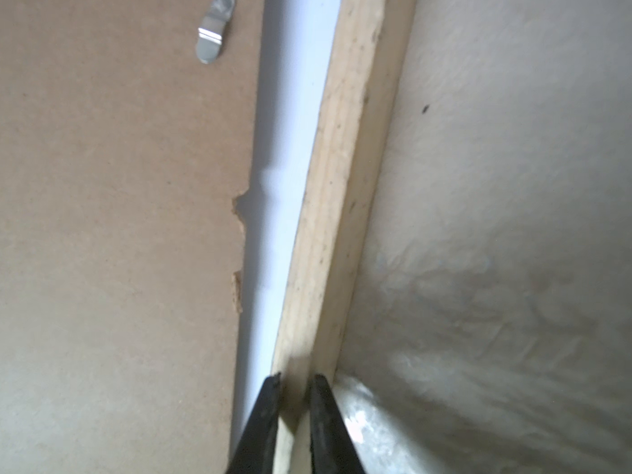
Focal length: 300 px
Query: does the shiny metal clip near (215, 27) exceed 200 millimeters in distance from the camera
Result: no
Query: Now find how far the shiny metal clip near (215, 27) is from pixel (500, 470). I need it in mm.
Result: approximately 147 millimeters
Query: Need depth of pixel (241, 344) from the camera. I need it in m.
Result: approximately 0.117 meters
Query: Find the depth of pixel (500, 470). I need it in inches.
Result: approximately 3.3 inches
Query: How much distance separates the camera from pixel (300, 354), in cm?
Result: approximately 9.1 centimeters
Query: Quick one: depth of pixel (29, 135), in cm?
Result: approximately 10.5 centimeters
